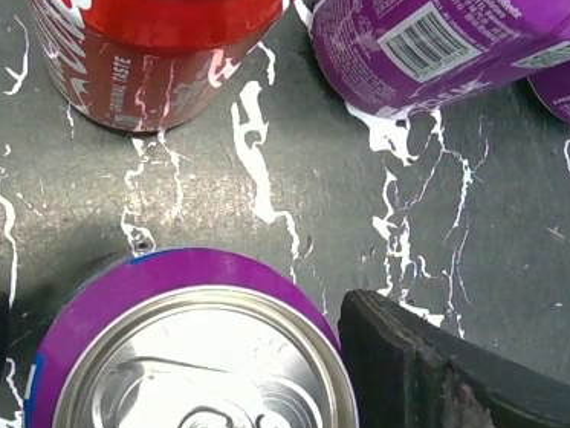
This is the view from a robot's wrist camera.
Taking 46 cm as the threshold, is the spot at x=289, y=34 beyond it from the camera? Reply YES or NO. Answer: NO
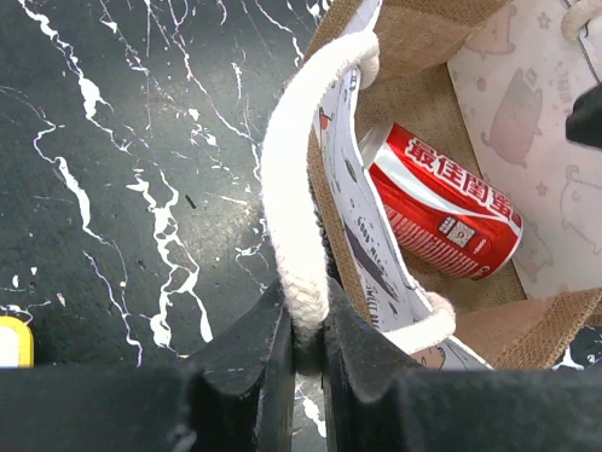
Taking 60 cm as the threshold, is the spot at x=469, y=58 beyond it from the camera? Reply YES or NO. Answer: NO
